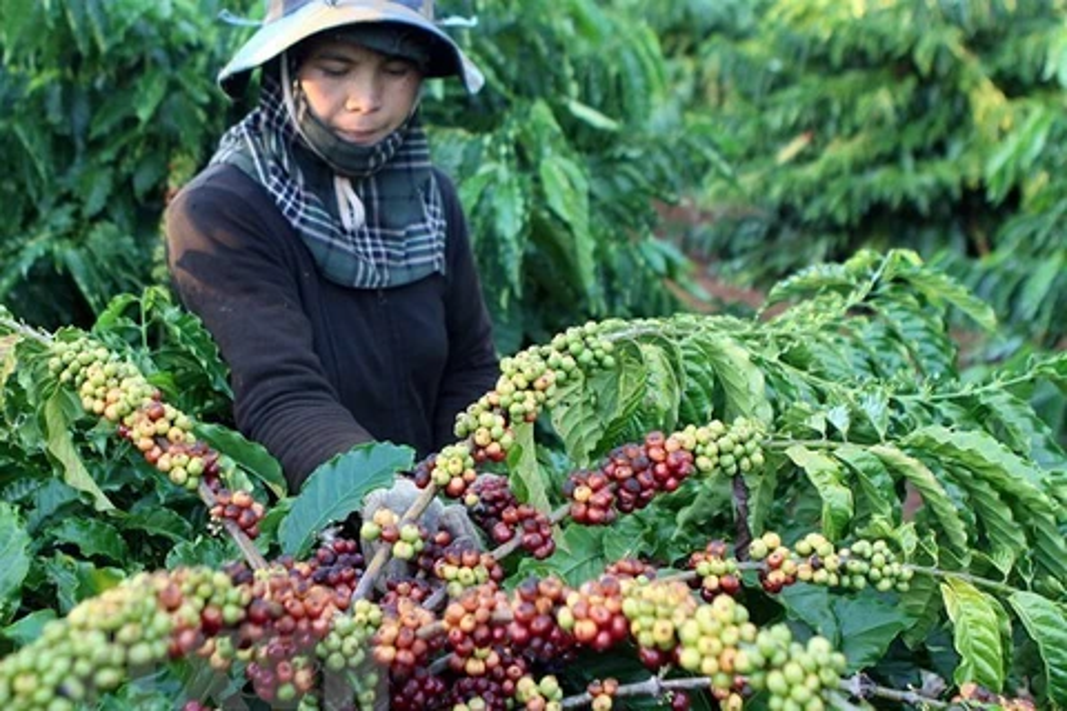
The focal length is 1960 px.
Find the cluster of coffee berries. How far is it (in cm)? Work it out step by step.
Pixel: (134, 409)
Edge pixels: (56, 341), (212, 481)
Size in the image = √((212 − 56)² + (481 − 341)²) = 210 px
Physical size ≈ 17.2 cm
Depth = focal length × physical size / size in the image = 1960 × 17.2 / 210 = 160.5 cm
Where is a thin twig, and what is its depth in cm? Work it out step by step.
Pixel: (390, 549)
Edge pixels: (352, 601), (434, 485)
Size in the image = √((434 − 352)² + (601 − 485)²) = 142 px
Physical size ≈ 11.3 cm
Depth = focal length × physical size / size in the image = 1960 × 11.3 / 142 = 156.0 cm
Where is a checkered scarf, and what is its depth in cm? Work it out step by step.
Pixel: (345, 194)
Edge pixels: (241, 121), (443, 261)
Size in the image = √((443 − 241)² + (261 − 121)²) = 246 px
Physical size ≈ 27.9 cm
Depth = focal length × physical size / size in the image = 1960 × 27.9 / 246 = 222.3 cm
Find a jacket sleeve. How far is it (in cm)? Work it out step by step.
Pixel: (256, 318)
Edge pixels: (201, 176), (316, 465)
Size in the image = √((316 − 201)² + (465 − 176)²) = 311 px
Physical size ≈ 32.9 cm
Depth = focal length × physical size / size in the image = 1960 × 32.9 / 311 = 207.3 cm
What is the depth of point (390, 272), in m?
2.243
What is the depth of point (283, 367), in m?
2.015
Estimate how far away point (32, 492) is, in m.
1.765
